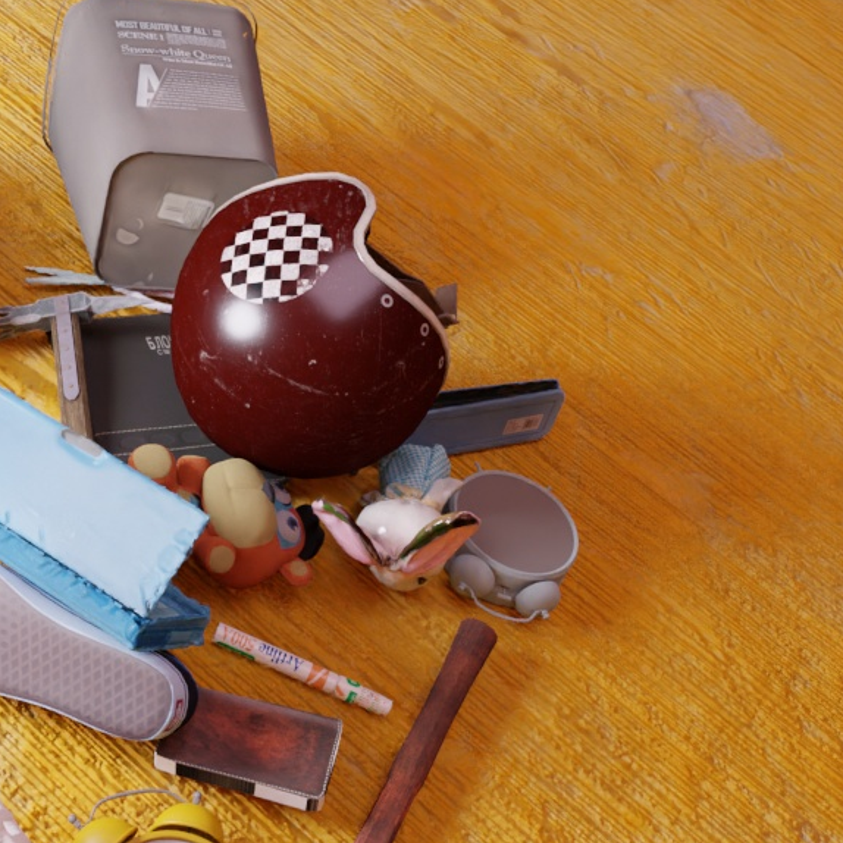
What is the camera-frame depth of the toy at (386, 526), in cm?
112.2
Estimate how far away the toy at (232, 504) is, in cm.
105.5
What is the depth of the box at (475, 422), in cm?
124.5
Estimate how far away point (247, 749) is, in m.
0.949
